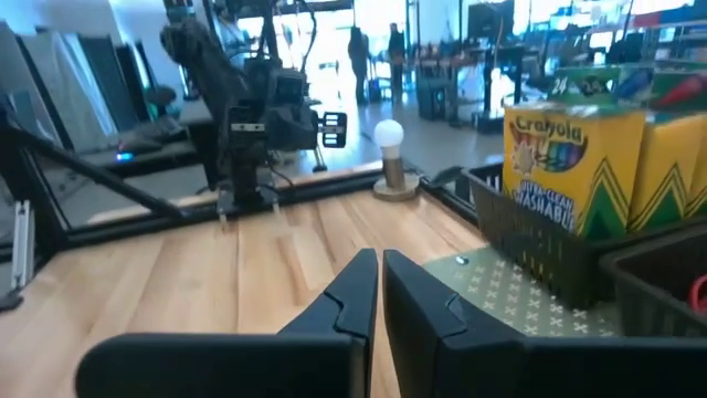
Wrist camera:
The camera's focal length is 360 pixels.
the yellow-and-green crayon box at pixel (570, 144) in-plane TCP correction	10 cm to the right, 2 cm up
the yellow crayon box at pixel (671, 136) fingertip range	15 cm
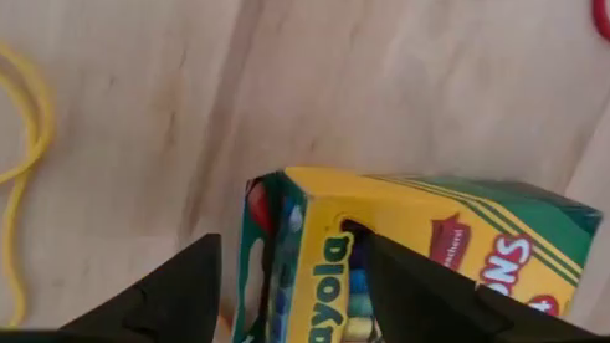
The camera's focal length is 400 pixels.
the crayon box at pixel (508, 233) in-plane TCP correction	6 cm to the right, 0 cm up
